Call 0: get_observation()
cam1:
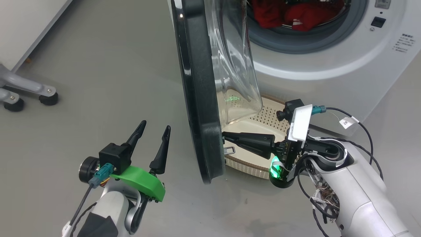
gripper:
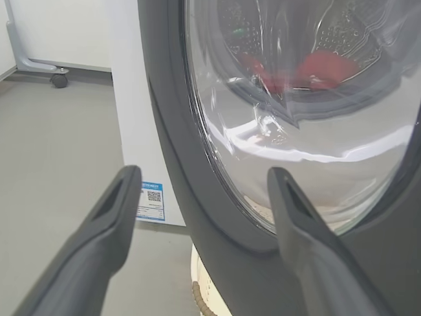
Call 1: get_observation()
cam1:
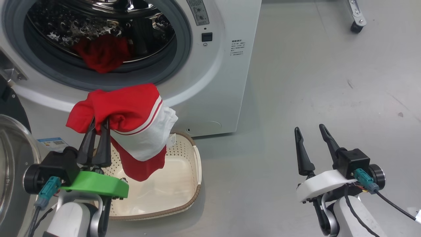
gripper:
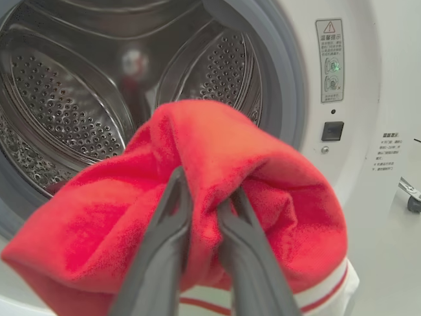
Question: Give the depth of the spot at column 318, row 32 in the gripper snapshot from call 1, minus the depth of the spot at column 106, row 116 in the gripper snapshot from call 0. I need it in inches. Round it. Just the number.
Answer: -30

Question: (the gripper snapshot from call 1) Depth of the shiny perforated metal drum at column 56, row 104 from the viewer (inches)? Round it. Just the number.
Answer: 24

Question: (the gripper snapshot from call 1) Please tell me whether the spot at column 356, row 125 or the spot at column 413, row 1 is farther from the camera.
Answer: spot at column 356, row 125

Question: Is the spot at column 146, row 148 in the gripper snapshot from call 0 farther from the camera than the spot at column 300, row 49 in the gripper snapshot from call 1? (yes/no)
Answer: yes

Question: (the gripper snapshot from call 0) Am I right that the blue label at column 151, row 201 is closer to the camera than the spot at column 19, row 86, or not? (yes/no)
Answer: yes

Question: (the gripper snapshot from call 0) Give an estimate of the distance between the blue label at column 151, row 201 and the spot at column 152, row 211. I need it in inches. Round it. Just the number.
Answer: 1

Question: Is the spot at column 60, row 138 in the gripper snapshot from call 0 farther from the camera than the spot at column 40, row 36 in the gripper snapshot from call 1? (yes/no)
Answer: yes

